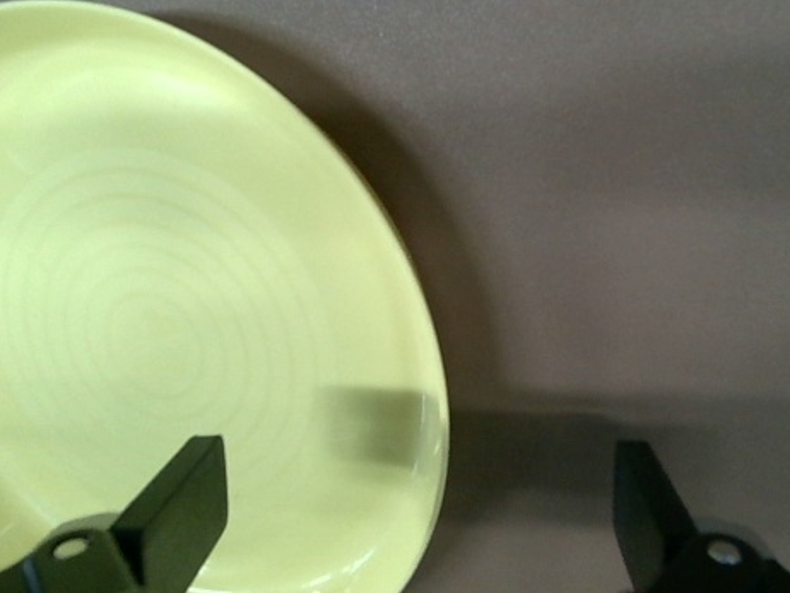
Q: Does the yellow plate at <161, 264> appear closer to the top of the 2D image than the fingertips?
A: Yes
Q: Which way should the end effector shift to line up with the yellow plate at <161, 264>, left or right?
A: Left
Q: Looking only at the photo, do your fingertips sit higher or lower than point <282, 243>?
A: Lower
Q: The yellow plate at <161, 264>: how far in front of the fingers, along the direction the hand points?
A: 14 mm
